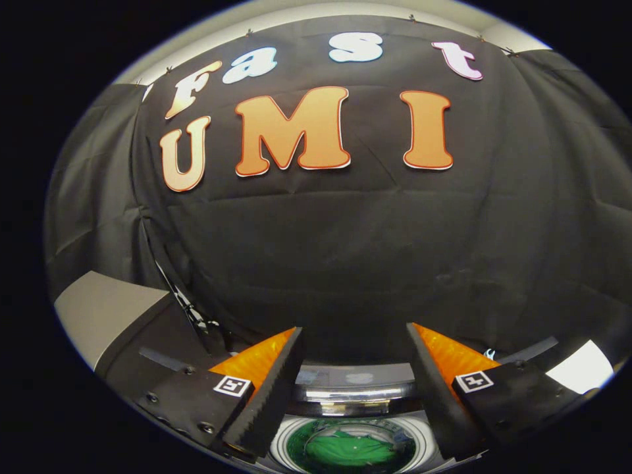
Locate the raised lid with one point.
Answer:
[356,385]

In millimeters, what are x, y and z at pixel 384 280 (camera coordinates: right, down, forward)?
(241, 178, 731)

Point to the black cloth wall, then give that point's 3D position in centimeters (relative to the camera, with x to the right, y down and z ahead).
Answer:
(388,250), at (24.4, 5.2, 69.6)

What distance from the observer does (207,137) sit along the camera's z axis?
0.70 metres

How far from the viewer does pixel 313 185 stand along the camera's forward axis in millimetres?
689

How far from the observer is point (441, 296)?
0.69 metres

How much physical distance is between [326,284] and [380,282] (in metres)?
0.20

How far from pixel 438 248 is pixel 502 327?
614 mm

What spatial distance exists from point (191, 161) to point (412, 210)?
2.941 ft

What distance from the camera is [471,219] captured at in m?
0.59

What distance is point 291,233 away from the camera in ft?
2.50

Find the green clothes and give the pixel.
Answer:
[349, 451]

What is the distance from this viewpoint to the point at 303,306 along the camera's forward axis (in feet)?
2.79

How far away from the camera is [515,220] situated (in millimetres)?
534

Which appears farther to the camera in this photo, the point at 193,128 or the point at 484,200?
the point at 193,128

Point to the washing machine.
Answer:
[284,444]

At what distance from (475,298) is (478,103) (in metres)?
0.89

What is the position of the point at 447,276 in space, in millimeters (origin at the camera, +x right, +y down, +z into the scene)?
(478, 164, 669)

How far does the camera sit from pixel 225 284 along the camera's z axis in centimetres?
92.8

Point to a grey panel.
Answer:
[98,313]

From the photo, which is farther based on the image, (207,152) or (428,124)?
(207,152)

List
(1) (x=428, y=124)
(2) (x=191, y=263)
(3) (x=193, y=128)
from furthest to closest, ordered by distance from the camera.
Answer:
1. (2) (x=191, y=263)
2. (3) (x=193, y=128)
3. (1) (x=428, y=124)
